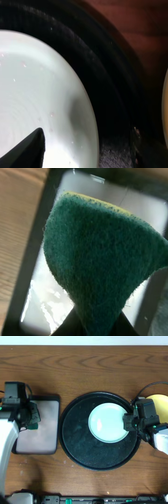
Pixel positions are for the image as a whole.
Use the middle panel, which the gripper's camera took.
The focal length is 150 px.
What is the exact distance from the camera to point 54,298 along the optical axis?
0.236 metres

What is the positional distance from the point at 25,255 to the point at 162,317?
22.3cm

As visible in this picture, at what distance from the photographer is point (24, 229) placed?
0.771 feet

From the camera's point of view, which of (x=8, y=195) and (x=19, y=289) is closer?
(x=19, y=289)

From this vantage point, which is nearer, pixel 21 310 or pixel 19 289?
pixel 19 289

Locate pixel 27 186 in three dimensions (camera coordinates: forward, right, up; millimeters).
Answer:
(232, -84, 98)

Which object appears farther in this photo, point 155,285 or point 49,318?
point 49,318

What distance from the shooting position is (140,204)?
222 millimetres

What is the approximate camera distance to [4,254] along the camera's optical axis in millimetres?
238

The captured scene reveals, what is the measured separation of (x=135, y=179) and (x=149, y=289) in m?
0.161

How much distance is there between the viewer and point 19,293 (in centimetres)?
21.2

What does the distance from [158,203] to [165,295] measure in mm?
144

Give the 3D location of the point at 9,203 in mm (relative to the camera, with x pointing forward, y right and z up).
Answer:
(234, -110, 73)

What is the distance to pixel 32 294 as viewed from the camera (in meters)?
0.236

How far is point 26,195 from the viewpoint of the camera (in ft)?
0.763

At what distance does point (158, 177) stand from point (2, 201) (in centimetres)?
24.0

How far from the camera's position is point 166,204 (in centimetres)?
21.9

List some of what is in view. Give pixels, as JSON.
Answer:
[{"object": "dark green scouring sponge", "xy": [104, 261]}]
